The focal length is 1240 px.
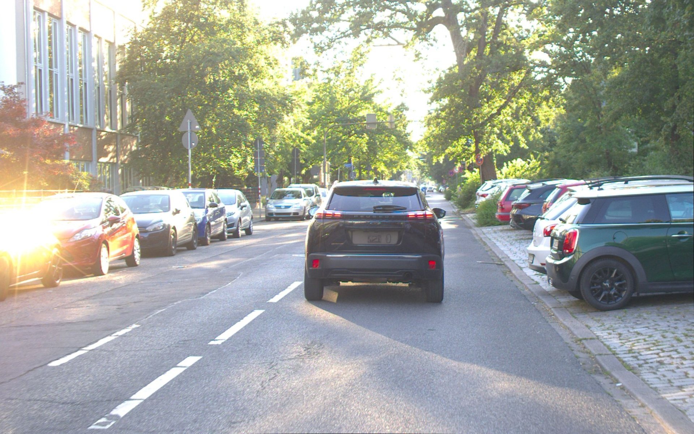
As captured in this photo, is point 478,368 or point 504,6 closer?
point 478,368

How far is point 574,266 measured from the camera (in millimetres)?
14748

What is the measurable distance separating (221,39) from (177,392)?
47.6 metres

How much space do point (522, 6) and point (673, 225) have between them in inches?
1851

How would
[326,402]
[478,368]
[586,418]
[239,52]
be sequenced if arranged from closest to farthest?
[586,418], [326,402], [478,368], [239,52]

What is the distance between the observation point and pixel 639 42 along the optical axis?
3280cm

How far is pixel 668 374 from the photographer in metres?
10.2

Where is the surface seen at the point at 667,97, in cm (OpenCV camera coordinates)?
(1047, -373, 4023)

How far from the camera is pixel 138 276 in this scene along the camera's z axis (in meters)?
20.6

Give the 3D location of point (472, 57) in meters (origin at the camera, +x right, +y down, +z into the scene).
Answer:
(5.81, -6.99, 56.22)

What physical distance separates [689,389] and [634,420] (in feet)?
4.53

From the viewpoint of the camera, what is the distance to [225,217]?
3321 centimetres

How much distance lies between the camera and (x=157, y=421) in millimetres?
7792

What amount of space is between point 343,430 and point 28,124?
1247 inches

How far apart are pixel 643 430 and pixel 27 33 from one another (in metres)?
44.8

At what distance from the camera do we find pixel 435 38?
58.7m

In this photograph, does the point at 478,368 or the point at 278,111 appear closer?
the point at 478,368

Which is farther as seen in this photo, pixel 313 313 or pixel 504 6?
pixel 504 6

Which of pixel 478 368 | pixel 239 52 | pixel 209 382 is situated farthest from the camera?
pixel 239 52

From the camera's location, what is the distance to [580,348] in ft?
38.7

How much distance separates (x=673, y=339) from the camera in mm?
11687

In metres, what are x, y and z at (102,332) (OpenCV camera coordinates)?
(-2.43, 1.19, 12.43)

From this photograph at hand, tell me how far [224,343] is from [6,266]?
611 cm
